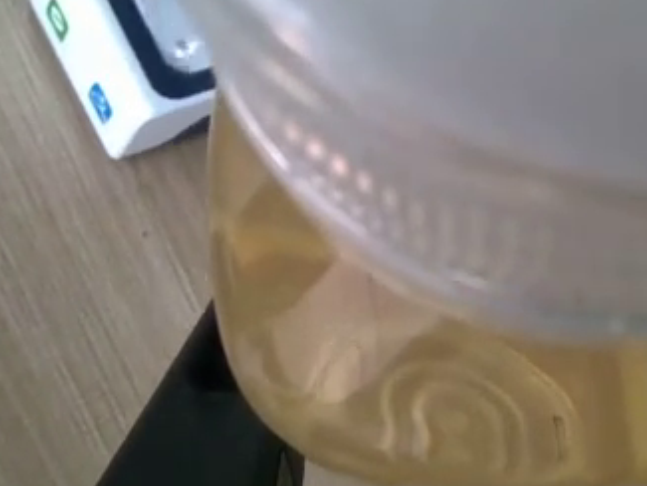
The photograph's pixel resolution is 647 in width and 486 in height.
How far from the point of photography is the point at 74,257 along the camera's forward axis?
1.120 ft

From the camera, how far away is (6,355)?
0.320 metres

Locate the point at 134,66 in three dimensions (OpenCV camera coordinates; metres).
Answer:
(-0.085, -0.082, 0.314)

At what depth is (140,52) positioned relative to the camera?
12.48 inches

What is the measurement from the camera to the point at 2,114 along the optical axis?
1.122 ft

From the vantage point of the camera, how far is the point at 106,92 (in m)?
0.329

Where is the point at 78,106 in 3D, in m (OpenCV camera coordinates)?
(-0.124, -0.071, 0.358)

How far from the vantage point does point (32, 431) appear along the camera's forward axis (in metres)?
0.318

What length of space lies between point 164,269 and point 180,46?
0.115 metres

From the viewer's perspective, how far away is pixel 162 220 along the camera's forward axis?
0.364 metres

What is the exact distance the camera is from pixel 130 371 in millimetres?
340

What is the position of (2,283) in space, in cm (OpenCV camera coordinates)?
(-14.5, 1.8, 32.6)

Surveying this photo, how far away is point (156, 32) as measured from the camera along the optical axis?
32.2 cm
